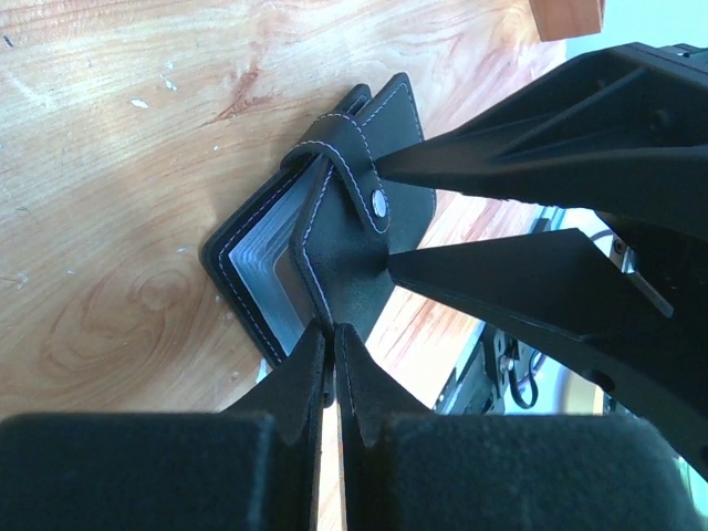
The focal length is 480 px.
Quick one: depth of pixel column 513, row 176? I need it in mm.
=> 129
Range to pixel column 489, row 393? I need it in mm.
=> 372
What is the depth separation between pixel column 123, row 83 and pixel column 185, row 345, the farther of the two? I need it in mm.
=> 21
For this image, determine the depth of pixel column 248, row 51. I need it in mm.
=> 142
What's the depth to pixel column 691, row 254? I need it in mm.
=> 136
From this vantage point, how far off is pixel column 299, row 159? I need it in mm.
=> 147
